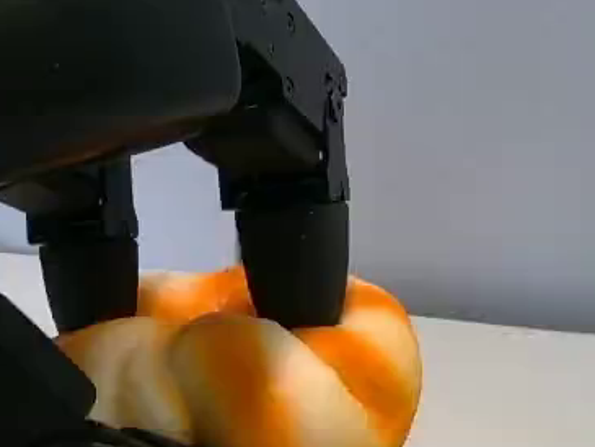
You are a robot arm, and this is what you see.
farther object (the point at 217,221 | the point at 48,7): the point at 217,221
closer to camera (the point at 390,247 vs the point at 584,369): the point at 584,369
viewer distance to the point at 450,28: 39.4 cm
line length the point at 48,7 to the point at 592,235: 42.3 cm
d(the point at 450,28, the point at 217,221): 21.4 cm
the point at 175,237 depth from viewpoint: 50.8 cm
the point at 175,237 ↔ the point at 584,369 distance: 30.3 cm
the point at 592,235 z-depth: 42.7 cm
